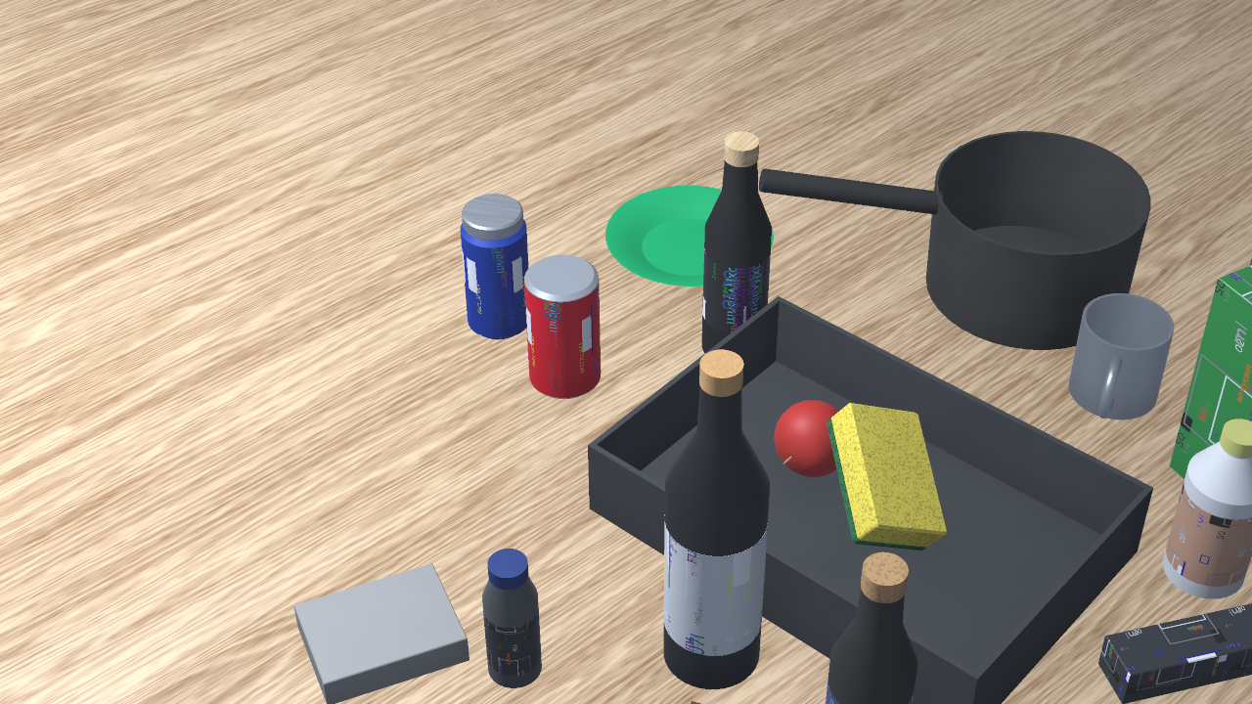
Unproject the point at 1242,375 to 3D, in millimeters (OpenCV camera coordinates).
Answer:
(498, 19, 1483)

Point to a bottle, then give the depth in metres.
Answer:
(875, 640), 1.229 metres

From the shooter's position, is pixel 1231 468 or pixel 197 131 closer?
pixel 1231 468

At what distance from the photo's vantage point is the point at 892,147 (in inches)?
78.21

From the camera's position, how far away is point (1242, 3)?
2.215 meters

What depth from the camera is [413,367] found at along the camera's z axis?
171.5 centimetres

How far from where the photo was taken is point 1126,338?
1.689 m

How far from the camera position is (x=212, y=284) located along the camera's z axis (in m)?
1.812

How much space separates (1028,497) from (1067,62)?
0.727 m

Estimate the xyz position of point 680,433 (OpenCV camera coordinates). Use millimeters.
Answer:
(48, 72, 1630)

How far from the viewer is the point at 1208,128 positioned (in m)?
2.010

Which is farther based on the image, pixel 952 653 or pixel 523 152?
pixel 523 152

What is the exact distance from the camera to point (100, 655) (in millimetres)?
1453

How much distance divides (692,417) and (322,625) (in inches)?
15.26

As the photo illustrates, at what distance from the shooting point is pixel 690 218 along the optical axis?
74.14 inches

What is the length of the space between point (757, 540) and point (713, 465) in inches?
3.13

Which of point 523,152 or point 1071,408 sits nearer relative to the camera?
point 1071,408

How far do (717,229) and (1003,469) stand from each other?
1.066ft
